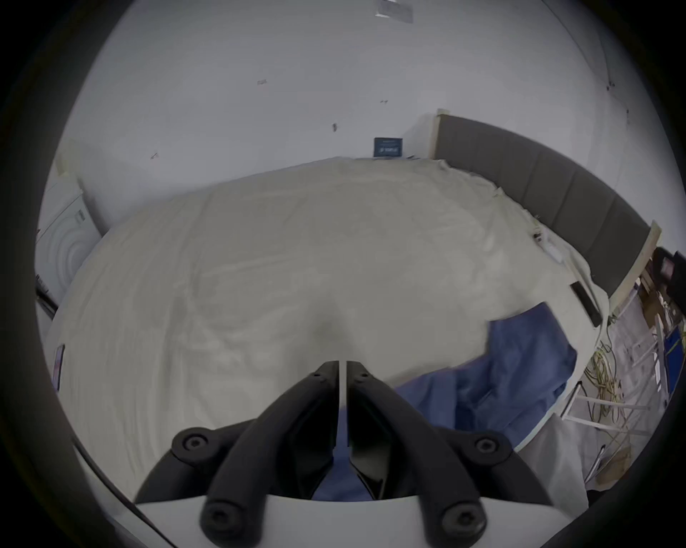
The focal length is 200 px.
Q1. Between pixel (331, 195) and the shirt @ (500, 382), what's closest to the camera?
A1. The shirt @ (500, 382).

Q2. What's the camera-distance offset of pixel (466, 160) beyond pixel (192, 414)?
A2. 57.1 cm.

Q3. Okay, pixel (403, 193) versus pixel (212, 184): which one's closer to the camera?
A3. Pixel (403, 193).

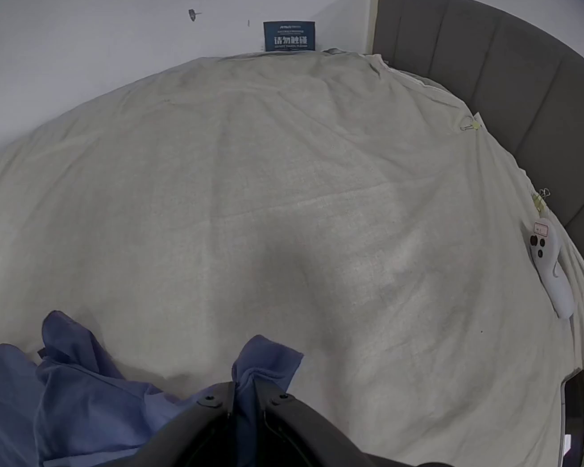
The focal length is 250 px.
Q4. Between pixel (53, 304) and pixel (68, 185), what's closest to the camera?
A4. Pixel (53, 304).

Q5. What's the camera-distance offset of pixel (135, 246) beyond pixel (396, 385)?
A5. 5.9 cm.

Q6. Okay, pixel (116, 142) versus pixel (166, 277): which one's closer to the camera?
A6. Pixel (166, 277).

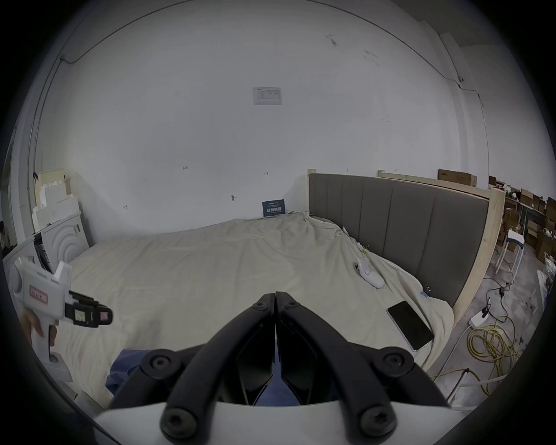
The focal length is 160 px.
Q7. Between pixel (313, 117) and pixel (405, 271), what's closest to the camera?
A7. Pixel (405, 271).

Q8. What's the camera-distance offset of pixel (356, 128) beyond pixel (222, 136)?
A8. 19.4 cm.

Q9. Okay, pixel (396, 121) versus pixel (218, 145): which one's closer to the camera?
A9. Pixel (218, 145).

